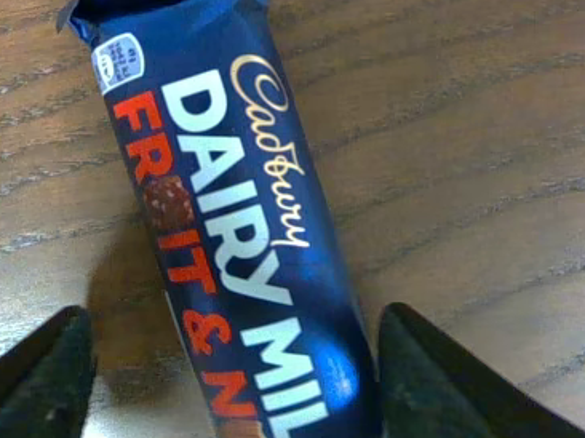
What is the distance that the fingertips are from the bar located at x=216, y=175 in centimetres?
approx. 3.4 cm
